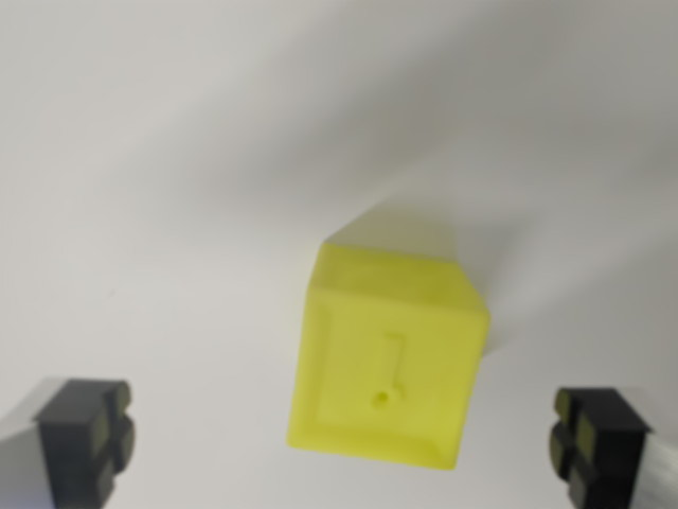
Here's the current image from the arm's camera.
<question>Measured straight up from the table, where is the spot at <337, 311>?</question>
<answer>5.4 cm</answer>
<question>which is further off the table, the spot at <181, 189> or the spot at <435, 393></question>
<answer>the spot at <435, 393></answer>
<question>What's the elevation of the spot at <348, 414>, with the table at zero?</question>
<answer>5.4 cm</answer>
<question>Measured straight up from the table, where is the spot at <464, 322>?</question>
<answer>5.5 cm</answer>
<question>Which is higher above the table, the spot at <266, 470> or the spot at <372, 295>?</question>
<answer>the spot at <372, 295></answer>
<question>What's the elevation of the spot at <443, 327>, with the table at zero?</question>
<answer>5.5 cm</answer>
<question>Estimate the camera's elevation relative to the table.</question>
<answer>20.1 cm</answer>
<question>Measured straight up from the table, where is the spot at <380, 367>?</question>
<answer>5.4 cm</answer>
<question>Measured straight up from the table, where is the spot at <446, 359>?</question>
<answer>5.5 cm</answer>
